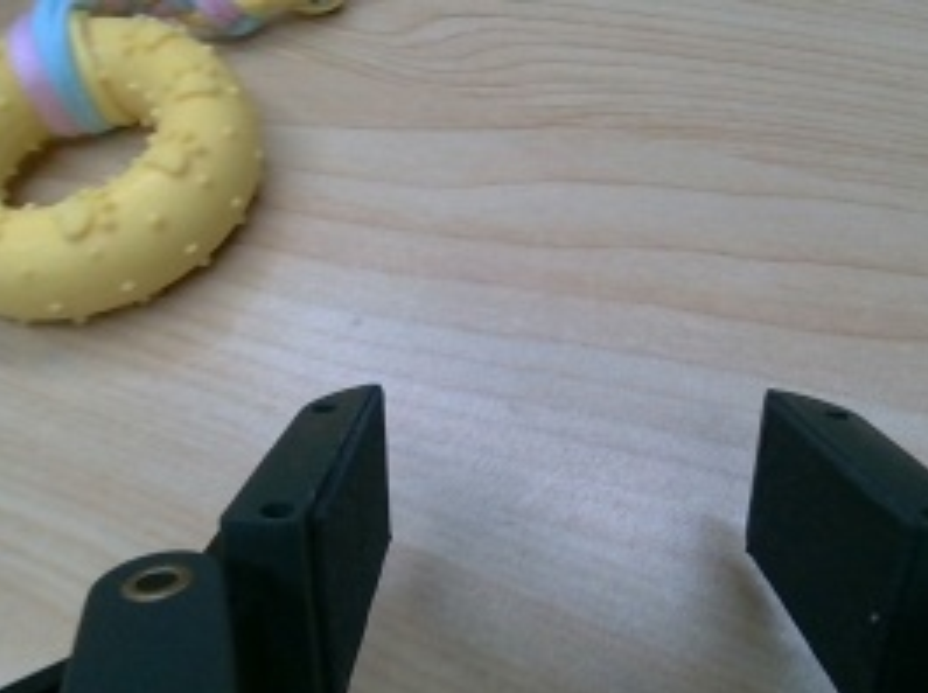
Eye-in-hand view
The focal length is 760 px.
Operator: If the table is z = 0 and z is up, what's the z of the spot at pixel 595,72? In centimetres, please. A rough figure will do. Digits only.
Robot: 0
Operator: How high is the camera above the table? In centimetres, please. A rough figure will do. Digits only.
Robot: 11
